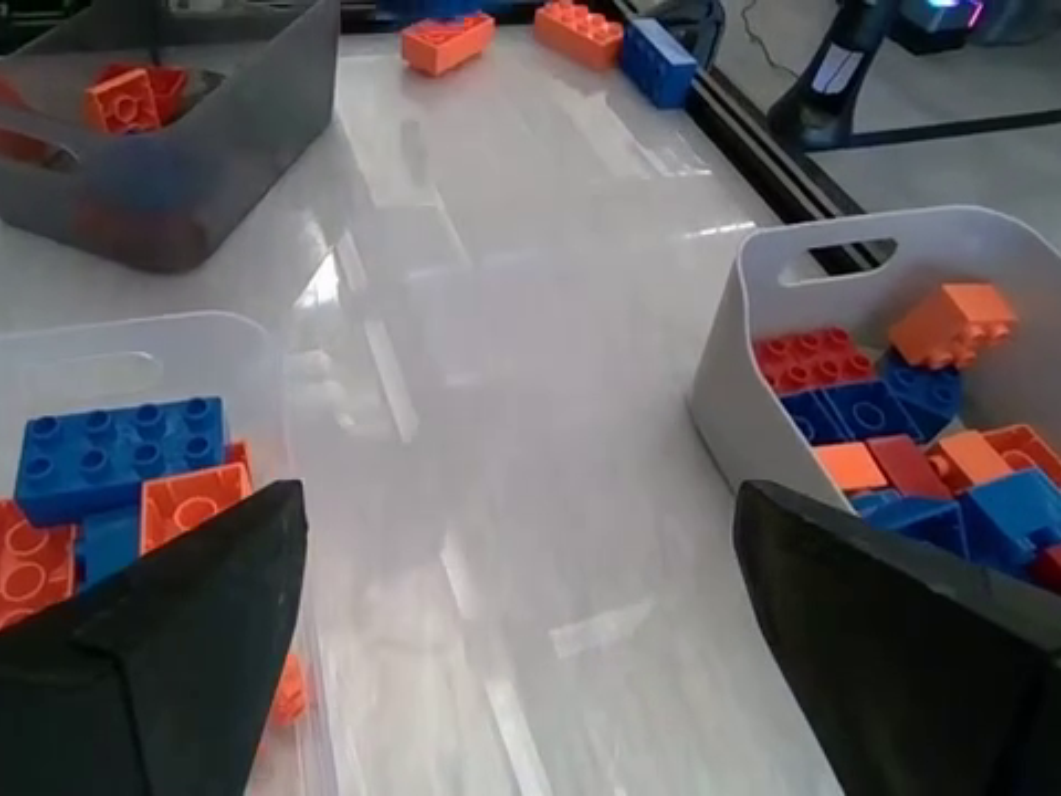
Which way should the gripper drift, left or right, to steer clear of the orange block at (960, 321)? left
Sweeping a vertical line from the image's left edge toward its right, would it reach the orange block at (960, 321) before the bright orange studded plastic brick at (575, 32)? no
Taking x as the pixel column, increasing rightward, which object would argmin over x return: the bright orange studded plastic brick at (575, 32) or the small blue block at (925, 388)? the bright orange studded plastic brick
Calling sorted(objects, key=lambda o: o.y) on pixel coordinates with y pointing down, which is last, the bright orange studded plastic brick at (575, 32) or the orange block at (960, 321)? the orange block
